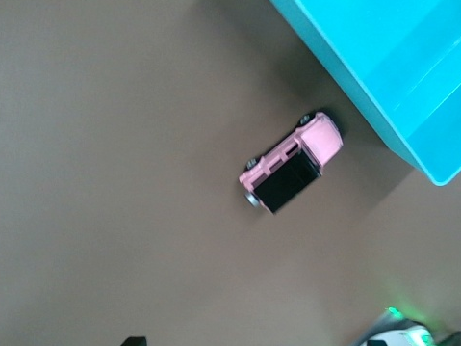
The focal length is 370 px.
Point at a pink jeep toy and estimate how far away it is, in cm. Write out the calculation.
Location: (278, 174)
Opposite edges: (247, 198), (335, 126)
Size in the image = sqrt((335 - 247)**2 + (198 - 126)**2) = 114 px
Physical size ~ 13.1 cm
Distance from the camera = focal length * physical size / size in the image = 370 * 13.1 / 114 = 42.5 cm
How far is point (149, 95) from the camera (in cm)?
37.9
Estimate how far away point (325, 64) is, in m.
0.40
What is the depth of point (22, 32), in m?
0.33
